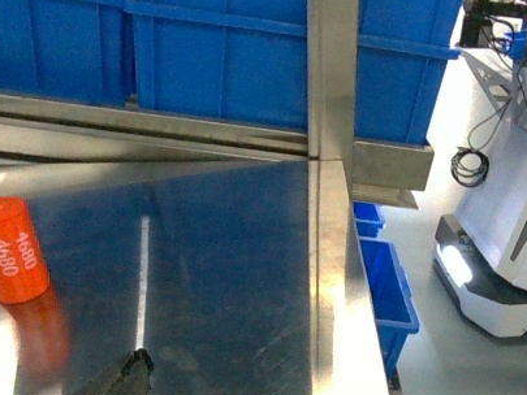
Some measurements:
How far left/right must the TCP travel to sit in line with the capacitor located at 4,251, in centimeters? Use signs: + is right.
-26.3

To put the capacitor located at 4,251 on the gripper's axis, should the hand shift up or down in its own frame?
down

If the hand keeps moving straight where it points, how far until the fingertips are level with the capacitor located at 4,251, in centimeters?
28.8

